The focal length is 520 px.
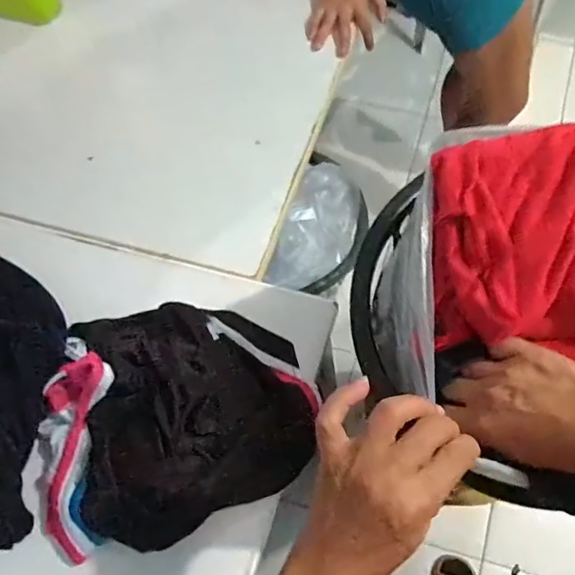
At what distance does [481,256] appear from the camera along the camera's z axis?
1.136 feet

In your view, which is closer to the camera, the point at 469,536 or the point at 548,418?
the point at 548,418

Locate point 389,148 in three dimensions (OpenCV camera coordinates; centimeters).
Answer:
(34.3, -45.2, 175.9)

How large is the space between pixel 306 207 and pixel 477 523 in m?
0.841

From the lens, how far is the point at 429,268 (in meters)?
0.352

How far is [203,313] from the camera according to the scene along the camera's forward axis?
621 mm

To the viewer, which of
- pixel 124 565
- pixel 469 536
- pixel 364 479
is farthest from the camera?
pixel 469 536

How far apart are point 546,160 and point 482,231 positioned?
5.9 cm

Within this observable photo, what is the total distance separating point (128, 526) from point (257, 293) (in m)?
0.307

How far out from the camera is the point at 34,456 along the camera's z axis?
59.1 cm

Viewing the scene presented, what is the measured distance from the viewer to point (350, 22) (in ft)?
2.792

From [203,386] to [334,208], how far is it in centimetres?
73.9

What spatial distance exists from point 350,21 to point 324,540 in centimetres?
79.7

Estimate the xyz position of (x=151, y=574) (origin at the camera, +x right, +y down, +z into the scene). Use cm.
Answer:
(-14.2, 30.1, 52.8)

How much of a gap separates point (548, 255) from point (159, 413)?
390 mm

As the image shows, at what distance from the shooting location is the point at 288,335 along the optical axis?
2.195 ft

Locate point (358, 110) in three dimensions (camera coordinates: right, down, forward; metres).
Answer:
(0.226, -0.548, 1.689)

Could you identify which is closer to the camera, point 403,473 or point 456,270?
point 403,473

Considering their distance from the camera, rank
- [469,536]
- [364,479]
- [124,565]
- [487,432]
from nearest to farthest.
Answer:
[364,479]
[487,432]
[124,565]
[469,536]

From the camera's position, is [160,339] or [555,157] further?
[160,339]

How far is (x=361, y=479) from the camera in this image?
0.896ft

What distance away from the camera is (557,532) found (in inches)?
44.14

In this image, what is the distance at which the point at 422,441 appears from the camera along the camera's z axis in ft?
0.925
